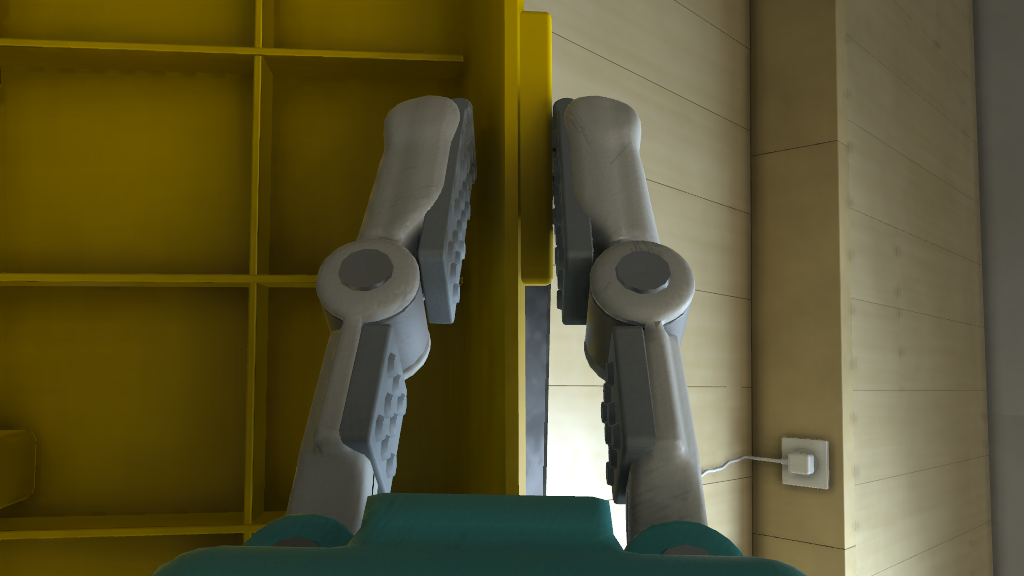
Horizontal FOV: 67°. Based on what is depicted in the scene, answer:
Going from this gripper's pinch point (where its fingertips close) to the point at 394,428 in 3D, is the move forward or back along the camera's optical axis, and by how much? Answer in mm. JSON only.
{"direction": "back", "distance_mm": 27}

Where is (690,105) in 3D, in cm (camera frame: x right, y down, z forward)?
(31.5, -32.2, 137.2)

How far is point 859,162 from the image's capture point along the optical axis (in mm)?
1478

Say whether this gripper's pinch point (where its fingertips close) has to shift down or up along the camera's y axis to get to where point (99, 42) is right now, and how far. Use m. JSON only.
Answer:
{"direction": "up", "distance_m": 0.026}

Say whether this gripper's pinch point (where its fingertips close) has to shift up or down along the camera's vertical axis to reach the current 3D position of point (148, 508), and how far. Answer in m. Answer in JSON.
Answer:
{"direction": "down", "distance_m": 0.055}

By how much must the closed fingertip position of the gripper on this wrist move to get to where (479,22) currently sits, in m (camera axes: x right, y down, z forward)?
(-0.006, -0.030, 0.016)

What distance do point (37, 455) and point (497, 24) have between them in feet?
0.36

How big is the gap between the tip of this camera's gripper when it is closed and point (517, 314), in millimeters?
20

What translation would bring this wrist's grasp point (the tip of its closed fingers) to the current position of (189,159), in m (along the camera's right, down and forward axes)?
(-0.060, -0.008, 0.024)

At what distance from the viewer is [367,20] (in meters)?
0.15

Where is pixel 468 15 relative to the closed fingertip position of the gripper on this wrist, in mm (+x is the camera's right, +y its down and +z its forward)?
(-8, -34, 23)

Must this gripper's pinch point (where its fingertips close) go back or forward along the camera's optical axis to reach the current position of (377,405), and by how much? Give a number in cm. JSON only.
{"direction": "back", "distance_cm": 3.4}

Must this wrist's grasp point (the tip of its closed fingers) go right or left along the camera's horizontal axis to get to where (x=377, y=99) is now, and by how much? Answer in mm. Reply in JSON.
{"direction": "left", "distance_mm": 26}

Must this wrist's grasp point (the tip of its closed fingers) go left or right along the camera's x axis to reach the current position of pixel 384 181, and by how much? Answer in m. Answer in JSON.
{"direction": "left", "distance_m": 0.018}

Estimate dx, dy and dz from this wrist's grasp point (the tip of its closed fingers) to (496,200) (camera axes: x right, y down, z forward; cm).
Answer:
(-0.2, 0.2, 0.3)

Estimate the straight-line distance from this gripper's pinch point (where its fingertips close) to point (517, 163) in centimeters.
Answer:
0.4

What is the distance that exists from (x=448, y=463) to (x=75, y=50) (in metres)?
0.10

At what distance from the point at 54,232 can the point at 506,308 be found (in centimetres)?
8.5

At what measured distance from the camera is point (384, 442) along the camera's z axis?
0.288ft

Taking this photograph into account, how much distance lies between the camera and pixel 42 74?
0.14 metres
